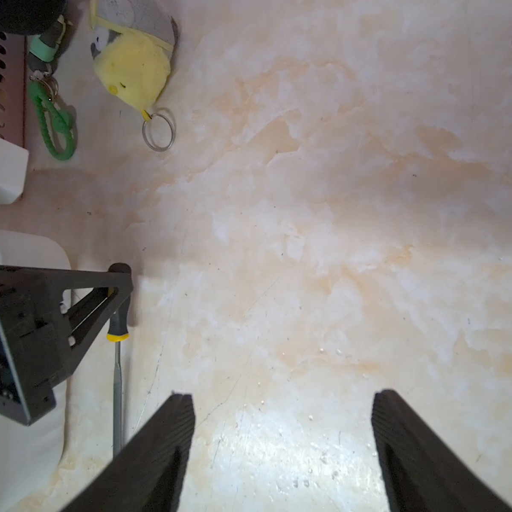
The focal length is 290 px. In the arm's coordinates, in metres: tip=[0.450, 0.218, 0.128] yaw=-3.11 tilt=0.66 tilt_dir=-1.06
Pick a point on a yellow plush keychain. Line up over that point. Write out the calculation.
Yellow plush keychain: pixel (135, 30)
Spot straight below the gripper: (334, 349)
Offset right in the image: about -0.135 m
Offset up in the image: about 0.216 m
Image right, in the arm's axes = (cos(yaw), sin(yaw)) = (cos(-3.11), sin(-3.11)) = (-1.000, -0.032)
Image up, in the arm's axes = (-sin(yaw), cos(yaw)) = (0.032, -1.000)
Move = offset right * image right + offset up * image up = -0.135 * (-1.000, -0.032) + 0.216 * (0.032, -1.000) = (0.142, -0.212) m
Goal = tip + move = (0.450, 0.218) + (0.142, -0.212) = (0.592, 0.006) m
Distance to move = sqrt(0.142^2 + (-0.212)^2) = 0.255 m
Lined up before moving (within 0.02 m)? 0.255 >= 0.02, so no
